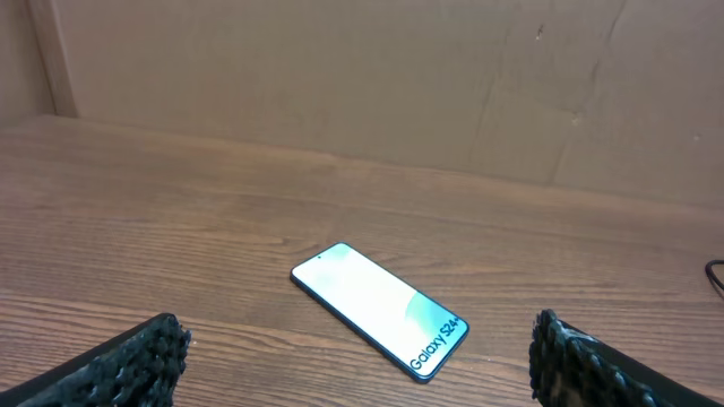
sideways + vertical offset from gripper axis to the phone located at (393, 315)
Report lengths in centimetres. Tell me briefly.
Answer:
Shift 2.6 cm to the right and 15.3 cm down.
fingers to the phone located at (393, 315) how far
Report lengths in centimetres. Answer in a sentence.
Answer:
Measured from the fingertips, the phone located at (393, 315) is 23.0 cm away.
